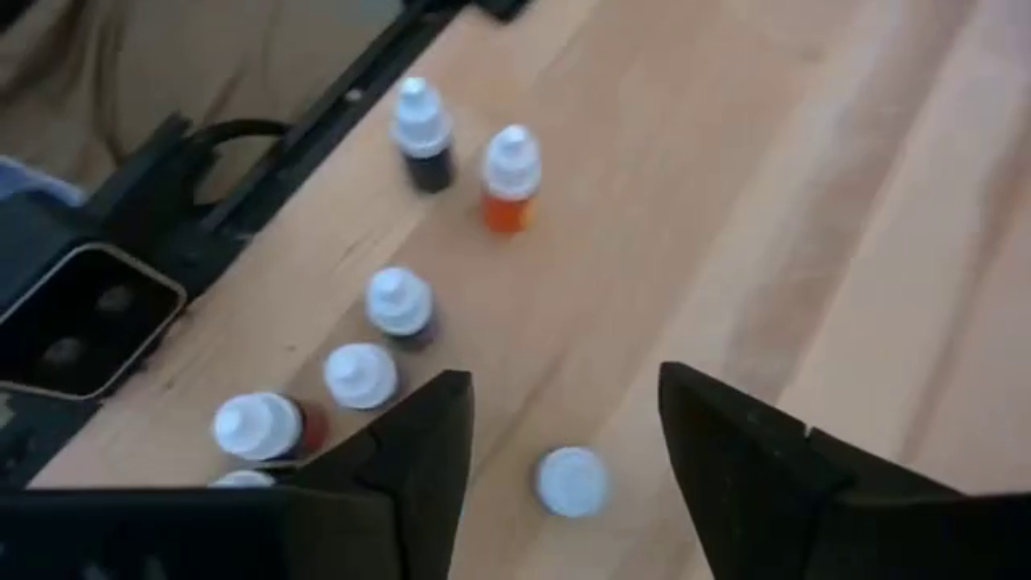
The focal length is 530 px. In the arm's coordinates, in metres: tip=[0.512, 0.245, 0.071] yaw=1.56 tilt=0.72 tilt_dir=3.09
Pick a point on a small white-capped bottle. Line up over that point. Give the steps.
Small white-capped bottle: pixel (421, 131)
Where the gripper would land: (543, 421)
Offset right in the picture ~ -0.040 m
Offset up in the picture ~ 0.083 m
Picture right, in the arm's axes = (cos(yaw), sin(yaw)) = (cos(1.56), sin(1.56)) = (0.011, 1.000)
Picture up, in the arm's axes = (-sin(yaw), cos(yaw)) = (-1.000, 0.011)
Move = offset right * picture right + offset up * picture up = -0.040 * (0.011, 1.000) + 0.083 * (-1.000, 0.011) = (-0.083, -0.039) m
Goal = tip + move = (0.512, 0.245) + (-0.083, -0.039) = (0.429, 0.206) m
Distance to move = sqrt((-0.083)**2 + (-0.039)**2) = 0.092 m
Already lined up (within 0.02 m)? 0.092 >= 0.02, so no
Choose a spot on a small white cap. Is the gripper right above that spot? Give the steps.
Small white cap: pixel (571, 468)
Where the gripper would land: (543, 421)
Offset right in the picture ~ 0.003 m
Offset up in the picture ~ -0.016 m
Picture right, in the arm's axes = (cos(yaw), sin(yaw)) = (cos(1.56), sin(1.56)) = (0.011, 1.000)
Picture up, in the arm's axes = (-sin(yaw), cos(yaw)) = (-1.000, 0.011)
Move = offset right * picture right + offset up * picture up = 0.003 * (0.011, 1.000) + (-0.016) * (-1.000, 0.011) = (0.016, 0.003) m
Goal = tip + move = (0.512, 0.245) + (0.016, 0.003) = (0.528, 0.248) m
Distance to move = sqrt(0.016**2 + 0.003**2) = 0.016 m
Lined up (within 0.02 m)? 0.016 < 0.02, so yes
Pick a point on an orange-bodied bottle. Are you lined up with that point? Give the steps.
Orange-bodied bottle: pixel (513, 152)
Where the gripper would land: (543, 421)
Offset right in the picture ~ -0.012 m
Offset up in the picture ~ 0.074 m
Picture right, in the arm's axes = (cos(yaw), sin(yaw)) = (cos(1.56), sin(1.56)) = (0.011, 1.000)
Picture up, in the arm's axes = (-sin(yaw), cos(yaw)) = (-1.000, 0.011)
Move = offset right * picture right + offset up * picture up = -0.012 * (0.011, 1.000) + 0.074 * (-1.000, 0.011) = (-0.074, -0.011) m
Goal = tip + move = (0.512, 0.245) + (-0.074, -0.011) = (0.438, 0.234) m
Distance to move = sqrt((-0.074)**2 + (-0.011)**2) = 0.075 m
Lined up (within 0.02 m)? 0.075 >= 0.02, so no
